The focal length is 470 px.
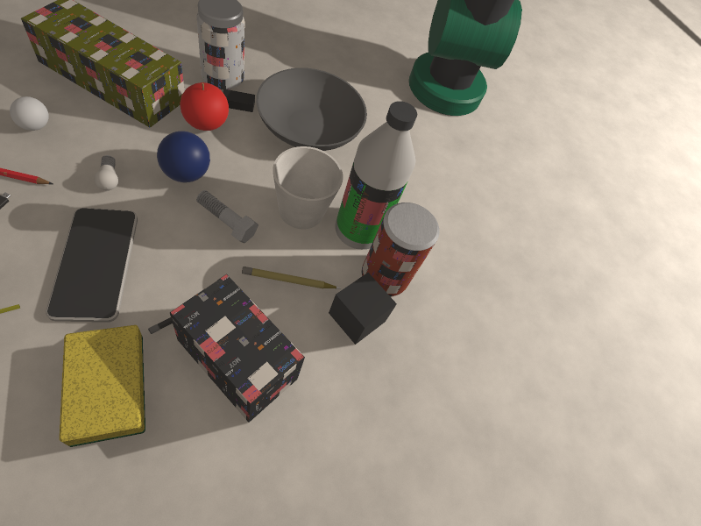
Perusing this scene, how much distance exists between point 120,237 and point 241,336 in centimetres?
22.6

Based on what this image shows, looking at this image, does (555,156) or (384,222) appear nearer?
(384,222)

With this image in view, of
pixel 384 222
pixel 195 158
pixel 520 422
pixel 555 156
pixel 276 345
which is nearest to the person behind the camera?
pixel 276 345

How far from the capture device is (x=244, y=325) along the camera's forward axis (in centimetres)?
48.2

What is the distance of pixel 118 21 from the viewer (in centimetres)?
78.7

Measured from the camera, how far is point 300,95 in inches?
30.20

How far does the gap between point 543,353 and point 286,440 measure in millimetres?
350

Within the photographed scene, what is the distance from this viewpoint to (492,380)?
1.935 feet

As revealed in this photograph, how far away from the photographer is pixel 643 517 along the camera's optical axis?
54.0 centimetres

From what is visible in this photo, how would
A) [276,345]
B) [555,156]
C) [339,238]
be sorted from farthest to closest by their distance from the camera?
1. [555,156]
2. [339,238]
3. [276,345]

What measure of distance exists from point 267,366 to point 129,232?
265 mm

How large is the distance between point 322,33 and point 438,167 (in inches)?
13.98

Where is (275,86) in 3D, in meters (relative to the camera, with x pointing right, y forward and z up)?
(-0.117, 0.742, 0.276)

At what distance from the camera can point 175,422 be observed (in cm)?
49.3

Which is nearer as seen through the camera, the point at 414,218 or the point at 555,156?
the point at 414,218

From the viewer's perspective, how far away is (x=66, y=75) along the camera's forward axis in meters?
0.696

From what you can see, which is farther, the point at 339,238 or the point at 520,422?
the point at 339,238

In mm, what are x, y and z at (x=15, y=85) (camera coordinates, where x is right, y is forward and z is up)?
(-478, 676, 253)

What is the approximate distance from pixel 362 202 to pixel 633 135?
2.148 ft

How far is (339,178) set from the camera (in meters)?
0.608

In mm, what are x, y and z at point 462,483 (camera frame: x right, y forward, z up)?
(122, 520, -241)

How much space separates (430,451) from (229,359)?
0.814 feet

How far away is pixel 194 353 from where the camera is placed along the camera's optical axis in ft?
1.665
